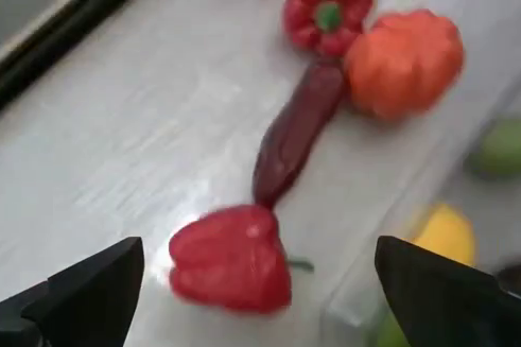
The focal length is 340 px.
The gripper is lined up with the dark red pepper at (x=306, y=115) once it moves 4.6 cm right and 2.4 cm up.
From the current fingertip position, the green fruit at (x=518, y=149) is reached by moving 19.2 cm right, 0.4 cm up and 13.9 cm forward.
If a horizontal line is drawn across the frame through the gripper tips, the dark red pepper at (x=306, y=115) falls above it.
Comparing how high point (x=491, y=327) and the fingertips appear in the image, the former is lower.
